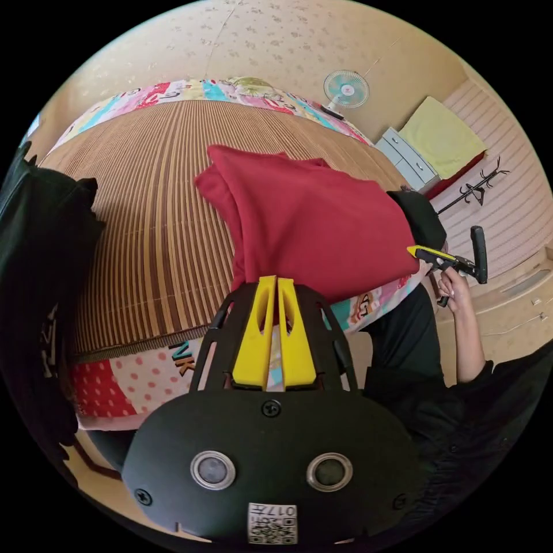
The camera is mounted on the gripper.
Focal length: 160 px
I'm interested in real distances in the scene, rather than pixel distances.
distance point (181, 371) and point (213, 240)
Roughly is fine. -> 9 in
In this photo, does point (312, 155) lie less than 8.7 in from the point the shot was taken from? Return a boolean. -> false
Roughly how far is point (393, 160) from point (155, 265) in the actual scene? Roughly is fine. -> 128 in
Tell me the distance from the viewpoint to point (393, 160). Roughly is fine. -> 70 in
Tell me the distance from the viewpoint to point (213, 240). Roughly is fine. -> 11 in
I'd like to know which is nearer the camera: point (181, 171) or point (168, 281). -> point (168, 281)
At what distance from the camera does point (155, 265) appear? Roughly is fine. -> 9 in
So how far away from us is point (181, 371) in this picture? Roughly is fine. -> 8 in
